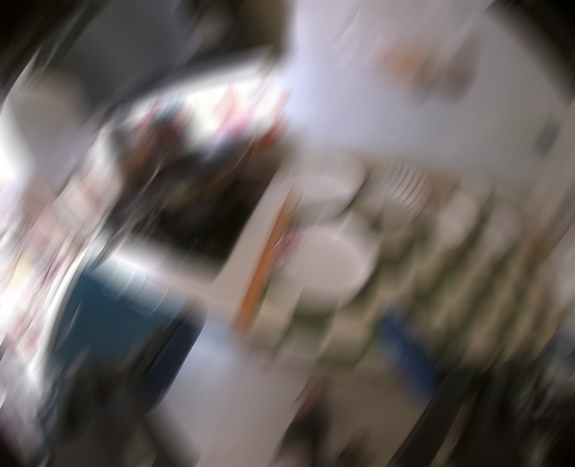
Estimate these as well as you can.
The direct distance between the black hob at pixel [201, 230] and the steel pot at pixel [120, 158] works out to 15.2 inches.
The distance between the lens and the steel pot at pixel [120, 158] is 20.1 inches.
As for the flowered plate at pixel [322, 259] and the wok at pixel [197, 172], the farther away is the wok.
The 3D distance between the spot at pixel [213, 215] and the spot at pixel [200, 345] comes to 36.3 inches.
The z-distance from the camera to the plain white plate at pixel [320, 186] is 24.4 inches.
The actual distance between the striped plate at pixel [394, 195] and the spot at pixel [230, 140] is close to 19.8 inches.
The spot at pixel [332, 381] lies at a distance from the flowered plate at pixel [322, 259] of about 31.5 inches.
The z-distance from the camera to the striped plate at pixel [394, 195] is 22.3 inches.
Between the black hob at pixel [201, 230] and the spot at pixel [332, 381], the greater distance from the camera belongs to the spot at pixel [332, 381].
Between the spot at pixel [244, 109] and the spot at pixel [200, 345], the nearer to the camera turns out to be the spot at pixel [244, 109].
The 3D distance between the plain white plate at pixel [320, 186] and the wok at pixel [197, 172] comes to 15.0 inches.
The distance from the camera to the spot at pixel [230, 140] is 23.5 inches.
